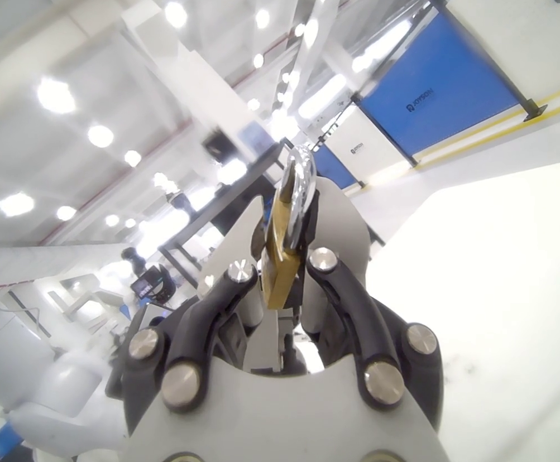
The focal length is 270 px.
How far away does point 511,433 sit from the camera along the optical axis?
0.200 m

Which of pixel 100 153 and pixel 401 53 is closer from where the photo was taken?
pixel 401 53

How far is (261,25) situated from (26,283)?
546.6cm

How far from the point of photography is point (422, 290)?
0.422 meters

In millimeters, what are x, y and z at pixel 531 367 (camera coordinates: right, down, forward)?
(220, 121, 221)

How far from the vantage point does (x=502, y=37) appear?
1.544m

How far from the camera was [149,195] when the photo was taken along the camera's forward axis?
18.059 ft

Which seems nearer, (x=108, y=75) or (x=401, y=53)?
(x=401, y=53)

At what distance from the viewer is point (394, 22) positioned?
4566 mm

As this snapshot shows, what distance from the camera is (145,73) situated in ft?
10.289

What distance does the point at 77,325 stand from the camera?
4598 millimetres

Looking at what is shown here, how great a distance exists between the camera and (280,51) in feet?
14.121

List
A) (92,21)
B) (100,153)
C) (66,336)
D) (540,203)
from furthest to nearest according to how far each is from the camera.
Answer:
(66,336), (100,153), (92,21), (540,203)

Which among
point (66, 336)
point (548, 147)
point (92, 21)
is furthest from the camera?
point (66, 336)

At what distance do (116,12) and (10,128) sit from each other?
5.369ft

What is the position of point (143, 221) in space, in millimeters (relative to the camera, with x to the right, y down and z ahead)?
(-2924, -209, 5903)

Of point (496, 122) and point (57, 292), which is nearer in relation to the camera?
point (496, 122)

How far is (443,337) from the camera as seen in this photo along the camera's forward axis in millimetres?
323

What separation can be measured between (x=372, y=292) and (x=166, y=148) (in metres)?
4.918

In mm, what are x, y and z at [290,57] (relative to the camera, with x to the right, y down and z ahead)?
(178, -3130, 4518)

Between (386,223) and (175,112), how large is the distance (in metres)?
3.612

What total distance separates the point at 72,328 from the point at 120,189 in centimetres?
238.2

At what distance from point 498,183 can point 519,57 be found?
201.0 cm
